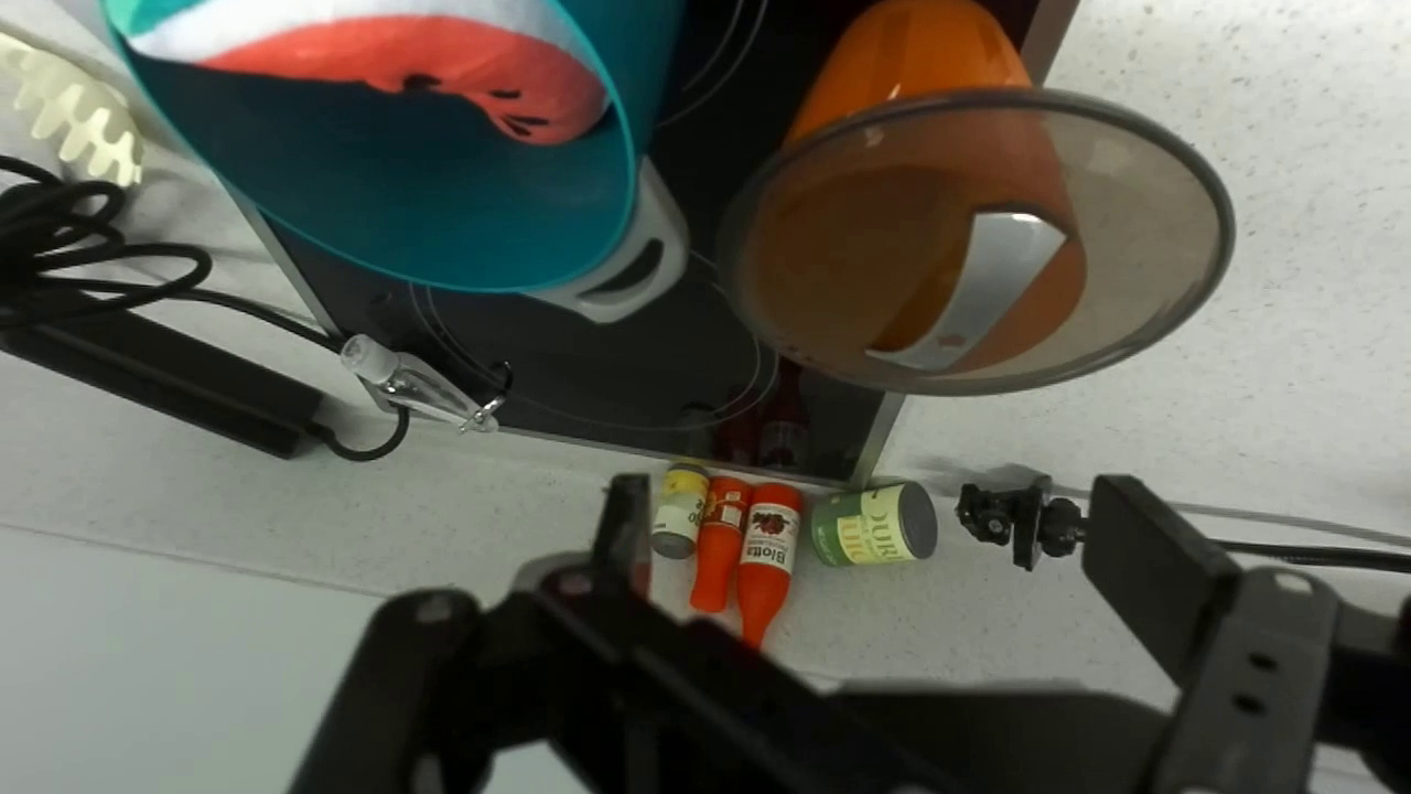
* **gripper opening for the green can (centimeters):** 4.1
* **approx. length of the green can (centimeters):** 7.2
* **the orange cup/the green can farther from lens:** green can
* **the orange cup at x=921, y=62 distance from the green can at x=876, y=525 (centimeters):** 30.4
